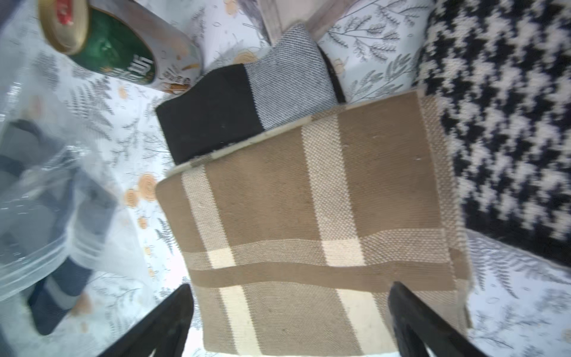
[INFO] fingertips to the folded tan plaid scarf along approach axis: 8.0 centimetres.
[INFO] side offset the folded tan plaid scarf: Right by 1.8 centimetres.
